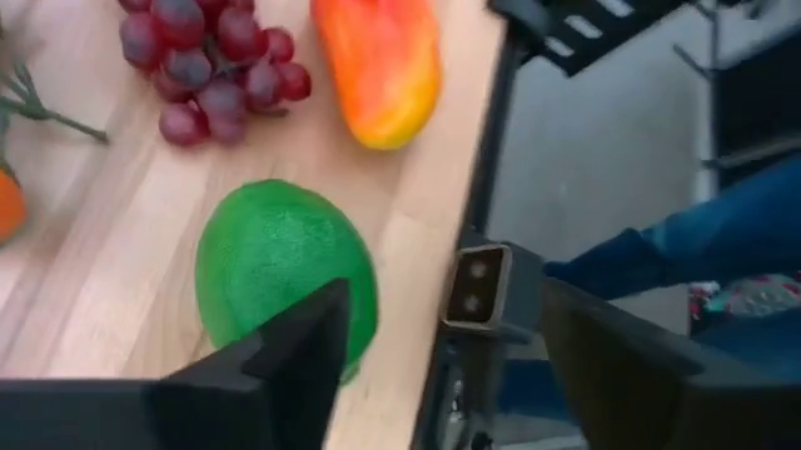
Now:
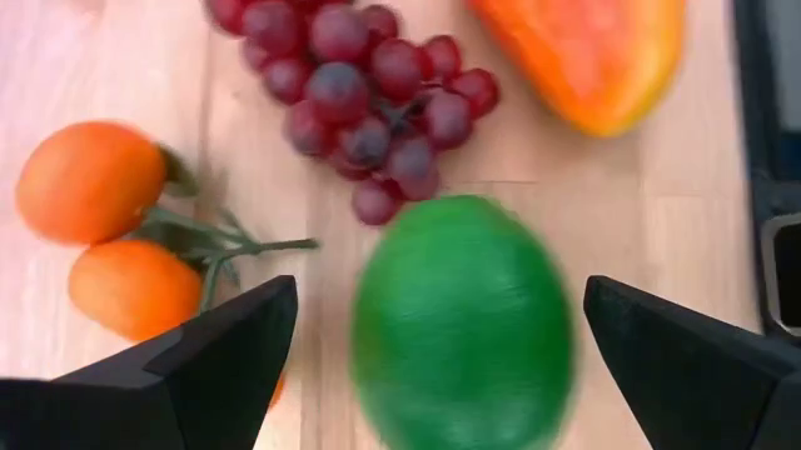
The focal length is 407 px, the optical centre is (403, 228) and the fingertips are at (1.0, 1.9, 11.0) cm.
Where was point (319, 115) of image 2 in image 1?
[156, 28]
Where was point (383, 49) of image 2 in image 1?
[232, 12]
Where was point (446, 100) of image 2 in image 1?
[265, 70]
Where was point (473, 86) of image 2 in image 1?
[292, 73]
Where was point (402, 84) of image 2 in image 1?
[237, 46]
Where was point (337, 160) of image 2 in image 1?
[160, 77]
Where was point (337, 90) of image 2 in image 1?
[179, 13]
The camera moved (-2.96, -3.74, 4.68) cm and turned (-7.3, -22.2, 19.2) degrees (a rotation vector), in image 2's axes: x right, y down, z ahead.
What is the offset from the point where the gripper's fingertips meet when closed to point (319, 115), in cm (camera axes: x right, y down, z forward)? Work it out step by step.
Same point in image 1: (156, 28)
Lens distortion: small
Corrected for the turn = (156, 28) rotated by (7.3, 22.2, -19.2) degrees = (277, 60)
Disparity in y = 60 - 115 = -55 px
Pixels from centre = 60 - 228 = -168 px
Depth = (focal length · move down - pixels from centre · move ahead) / disparity = (407 · (-3.74) - (-168) · 4.68) / (-55) = (-1522.18 - (-786.24)) / (-55) = -735.94 / (-55) = 13.4 cm
Right of the camera = (x - centre x) · depth / focal length = (319 - 403) · 13.4 / 407 = -2.8 cm
Down from the camera = (y - centre y) · depth / focal length = (115 - 228) · 13.4 / 407 = -3.7 cm
From the fingertips = (right, down, depth) - fingertips = (-2.8, -3.7, 13.4) - (1.0, 1.9, 11.0) = (-3.8, -5.6, 2.4) cm
Between the fingers? no
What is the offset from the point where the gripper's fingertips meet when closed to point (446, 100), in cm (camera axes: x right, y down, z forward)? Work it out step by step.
Same point in image 1: (265, 70)
Lens distortion: small
Corrected for the turn = (265, 70) rotated by (7.3, 22.2, -19.2) degrees = (371, 50)
Disparity in x = 371 - 446 = -75 px
Pixels from centre = 371 - 403 = -32 px
Depth = (focal length · move right - pixels from centre · move ahead) / disparity = (407 · (-2.96) - (-32) · 4.68) / (-75) = (-1204.72 - (-149.76)) / (-75) = -1054.96 / (-75) = 14.1 cm
Right of the camera = (x - centre x) · depth / focal length = (446 - 403) · 14.1 / 407 = 1.5 cm
Down from the camera = (y - centre y) · depth / focal length = (100 - 228) · 14.1 / 407 = -4.4 cm
From the fingertips = (right, down, depth) - fingertips = (1.5, -4.4, 14.1) - (1.0, 1.9, 11.0) = (0.5, -6.3, 3.1) cm
Between the fingers? no
